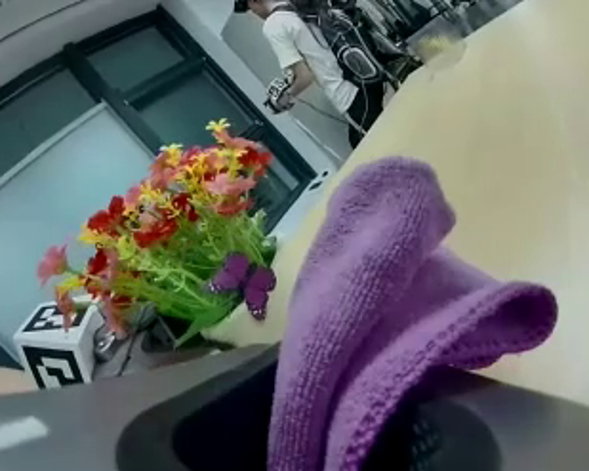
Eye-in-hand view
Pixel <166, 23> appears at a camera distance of 2.25 metres.
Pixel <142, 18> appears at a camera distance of 2.11 metres.
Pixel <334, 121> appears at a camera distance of 2.13 metres.
